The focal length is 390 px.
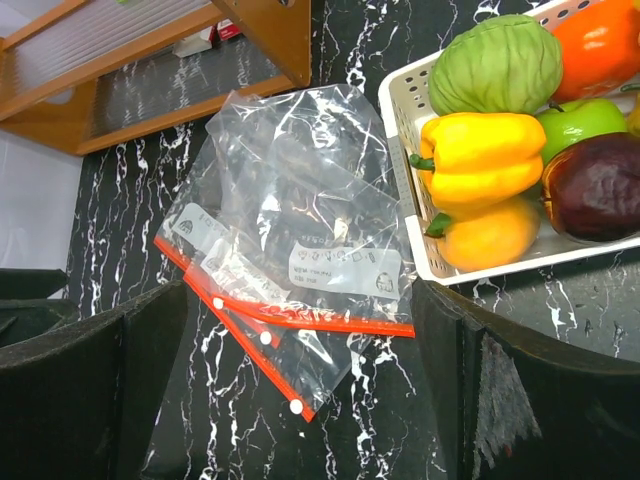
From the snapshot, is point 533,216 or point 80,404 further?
point 533,216

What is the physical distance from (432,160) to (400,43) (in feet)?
0.82

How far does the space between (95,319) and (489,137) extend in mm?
253

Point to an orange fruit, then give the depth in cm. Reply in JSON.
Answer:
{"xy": [490, 235], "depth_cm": 31.0}

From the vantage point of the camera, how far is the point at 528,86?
285 millimetres

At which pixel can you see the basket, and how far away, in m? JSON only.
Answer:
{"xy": [432, 262], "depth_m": 0.333}

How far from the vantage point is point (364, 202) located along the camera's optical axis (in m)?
0.46

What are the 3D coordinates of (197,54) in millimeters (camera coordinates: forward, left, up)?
(641, 202, 310)

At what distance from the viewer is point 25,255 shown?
0.67m

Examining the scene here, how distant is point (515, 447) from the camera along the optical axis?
0.08 meters

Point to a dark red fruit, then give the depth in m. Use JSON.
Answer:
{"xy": [599, 184], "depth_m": 0.242}

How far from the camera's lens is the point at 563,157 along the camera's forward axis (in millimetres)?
264

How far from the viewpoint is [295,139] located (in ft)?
1.68

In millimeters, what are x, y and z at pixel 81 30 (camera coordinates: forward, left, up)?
(529, 325, 290)

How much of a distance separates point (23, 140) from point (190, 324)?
46.7 cm

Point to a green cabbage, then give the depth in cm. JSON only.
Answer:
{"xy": [495, 64], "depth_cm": 28.1}

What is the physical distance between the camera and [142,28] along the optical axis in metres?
0.46

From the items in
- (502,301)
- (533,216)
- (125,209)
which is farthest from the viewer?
(125,209)

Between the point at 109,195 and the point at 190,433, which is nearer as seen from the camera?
the point at 190,433

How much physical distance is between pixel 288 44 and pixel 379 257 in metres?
0.28

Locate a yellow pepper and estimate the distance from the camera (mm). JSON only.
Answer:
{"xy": [484, 156], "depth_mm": 265}

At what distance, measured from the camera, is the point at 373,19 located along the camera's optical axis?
49.6cm
